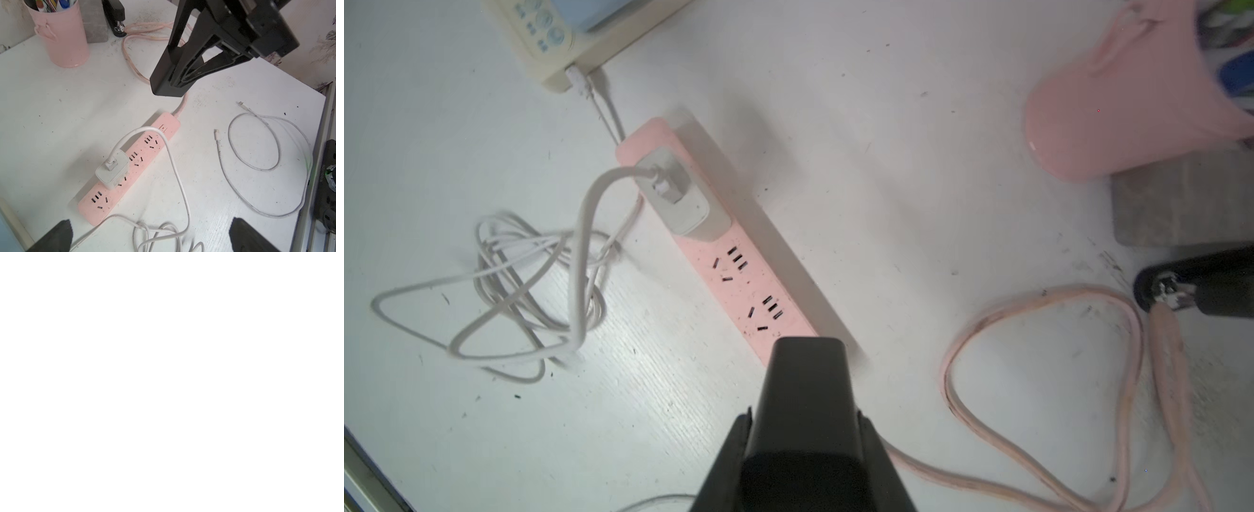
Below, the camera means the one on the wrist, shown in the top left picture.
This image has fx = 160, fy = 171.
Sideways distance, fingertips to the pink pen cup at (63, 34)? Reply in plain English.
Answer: Around 0.173 m left.
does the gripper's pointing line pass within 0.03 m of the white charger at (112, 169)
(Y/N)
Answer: N
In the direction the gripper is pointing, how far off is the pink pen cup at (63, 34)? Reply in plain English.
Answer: 0.306 m ahead.
